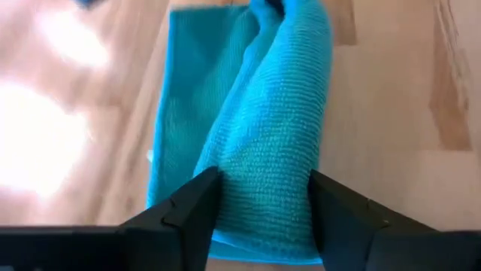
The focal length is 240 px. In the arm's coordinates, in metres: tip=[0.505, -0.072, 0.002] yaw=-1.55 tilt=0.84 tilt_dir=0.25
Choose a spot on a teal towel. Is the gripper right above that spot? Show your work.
Teal towel: at (270, 128)
Going straight down, the gripper lands at: (264, 180)
Gap right in the image ~ 0.005 m
Gap up in the image ~ 0.018 m
Image right, in the arm's axes = (cos(yaw), sin(yaw)) = (cos(-1.55), sin(-1.55)) = (0.021, -1.000)
Image up, in the arm's axes = (-sin(yaw), cos(yaw)) = (1.000, 0.021)
Move = gap right * image right + gap up * image up = 0.005 * (0.021, -1.000) + 0.018 * (1.000, 0.021) = (0.018, -0.005) m
New position = tip + move = (0.505, -0.072) + (0.018, -0.005) = (0.523, -0.077) m
Distance to move = sqrt(0.018**2 + (-0.005)**2) = 0.019 m
Lined up (within 0.02 m)? 0.019 < 0.02, so yes
